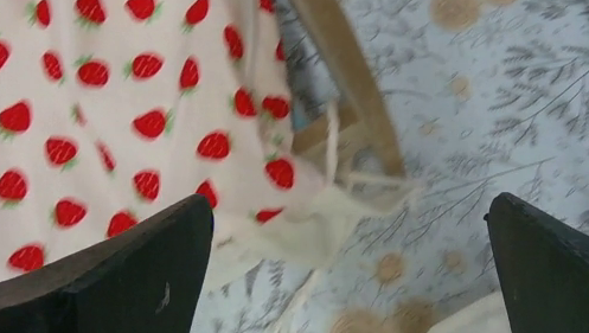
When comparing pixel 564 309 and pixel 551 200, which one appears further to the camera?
pixel 551 200

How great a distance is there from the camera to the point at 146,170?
0.862 ft

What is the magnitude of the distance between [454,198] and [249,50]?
7.44 inches

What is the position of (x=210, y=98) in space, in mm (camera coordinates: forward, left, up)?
(254, 40, 33)

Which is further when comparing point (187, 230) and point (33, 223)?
point (33, 223)

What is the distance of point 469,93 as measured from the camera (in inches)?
14.80

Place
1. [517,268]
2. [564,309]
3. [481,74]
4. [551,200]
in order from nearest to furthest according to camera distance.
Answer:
1. [564,309]
2. [517,268]
3. [551,200]
4. [481,74]

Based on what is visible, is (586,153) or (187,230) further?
(586,153)

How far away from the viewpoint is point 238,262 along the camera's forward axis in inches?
12.33

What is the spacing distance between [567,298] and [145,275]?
8.1cm

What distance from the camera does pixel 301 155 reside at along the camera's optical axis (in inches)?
10.45

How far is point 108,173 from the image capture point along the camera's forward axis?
27.8 cm

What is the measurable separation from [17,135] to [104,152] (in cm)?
5.3

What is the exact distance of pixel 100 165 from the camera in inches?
11.07

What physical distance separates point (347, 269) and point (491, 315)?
10.5cm

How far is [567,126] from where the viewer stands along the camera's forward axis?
0.352 meters

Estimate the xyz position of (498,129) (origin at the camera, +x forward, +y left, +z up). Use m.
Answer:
(0.365, -0.151, 0.027)

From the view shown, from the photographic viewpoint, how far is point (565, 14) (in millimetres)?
370

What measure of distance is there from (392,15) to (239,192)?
22.4 cm

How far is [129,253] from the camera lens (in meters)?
0.102

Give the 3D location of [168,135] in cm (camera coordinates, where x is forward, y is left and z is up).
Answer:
(25.9, 6.1, 1.5)

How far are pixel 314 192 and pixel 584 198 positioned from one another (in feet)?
0.685

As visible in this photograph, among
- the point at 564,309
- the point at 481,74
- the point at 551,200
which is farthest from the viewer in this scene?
the point at 481,74
